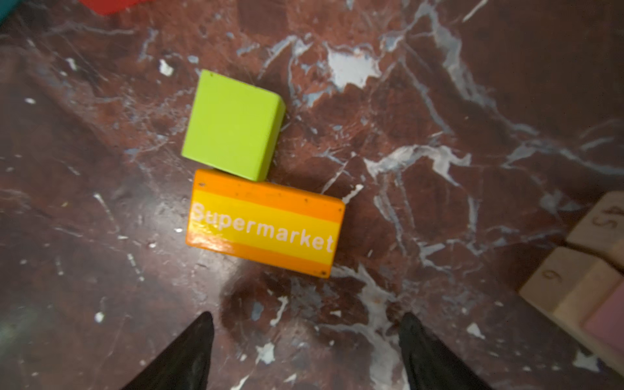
Input: Report the longest visible dimension of the orange block located at 276,225.
A. 6 cm B. 2 cm C. 1 cm D. 3 cm
Output: A. 6 cm
Input: For this image, determine the depth of the orange block located at 276,225.
A. 4 cm B. 8 cm C. 18 cm
Output: B. 8 cm
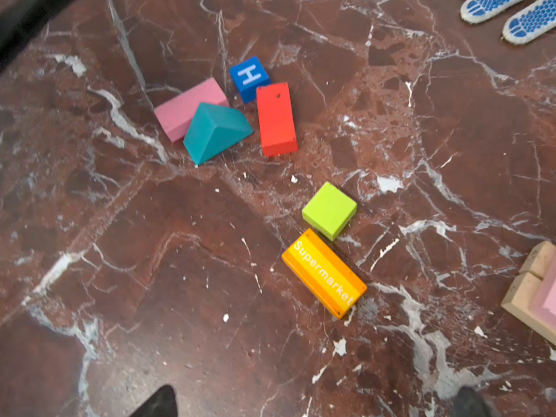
Input: Report the longest visible dimension of the red block located at 272,95.
A. 6 cm B. 11 cm C. 3 cm
Output: A. 6 cm
Input: For this image, determine the depth of the orange block located at 311,260.
A. 22 cm B. 11 cm
Output: A. 22 cm
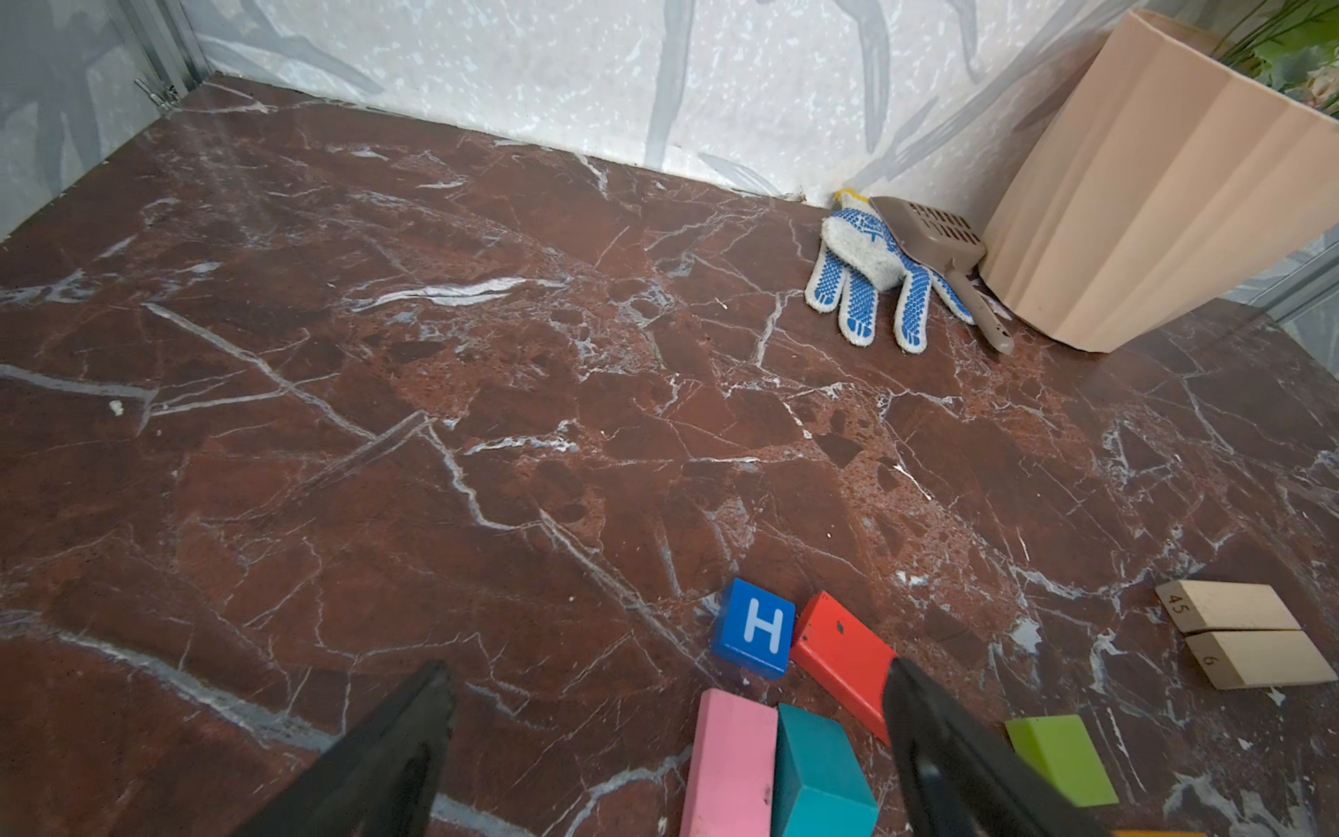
Input: For this image, determine the depth of the teal block located at 825,803.
A. 16 cm B. 26 cm
Output: A. 16 cm
